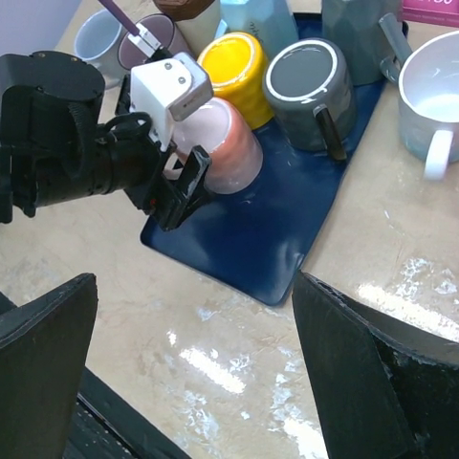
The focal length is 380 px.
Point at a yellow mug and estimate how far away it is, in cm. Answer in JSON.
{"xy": [234, 61], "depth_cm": 42.0}
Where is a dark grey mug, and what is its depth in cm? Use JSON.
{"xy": [309, 93], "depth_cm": 36.3}
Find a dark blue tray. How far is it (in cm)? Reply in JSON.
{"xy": [250, 239], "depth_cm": 44.2}
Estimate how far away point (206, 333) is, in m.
0.43
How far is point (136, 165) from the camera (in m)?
0.34
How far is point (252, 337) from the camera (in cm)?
41.0
